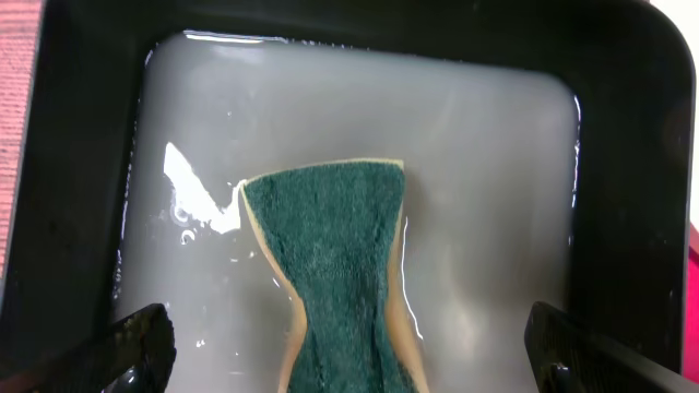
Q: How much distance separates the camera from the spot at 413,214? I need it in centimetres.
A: 13.8 centimetres
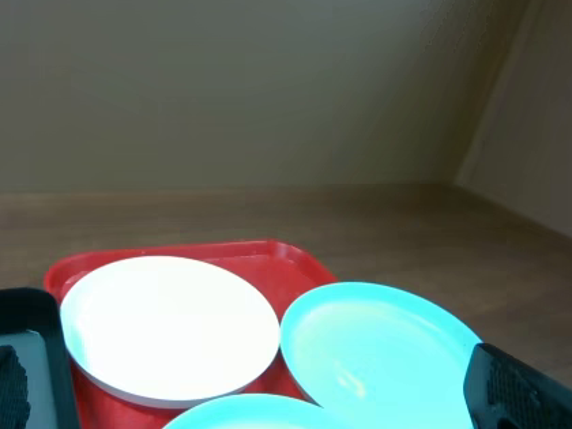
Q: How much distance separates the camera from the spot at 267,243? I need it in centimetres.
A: 55.0 centimetres
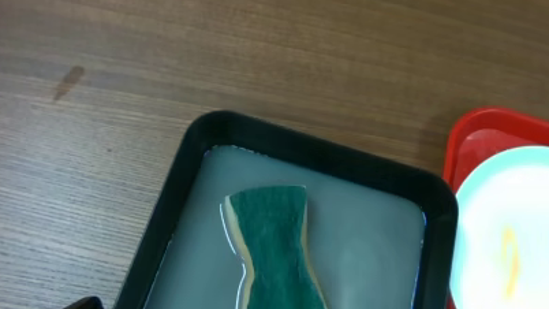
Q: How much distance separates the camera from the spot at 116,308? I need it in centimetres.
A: 25.3 centimetres
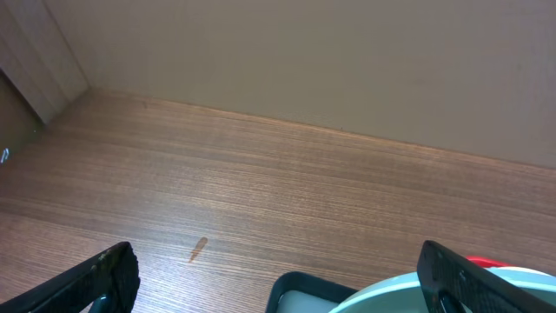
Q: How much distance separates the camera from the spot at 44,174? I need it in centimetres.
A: 42.4 centimetres
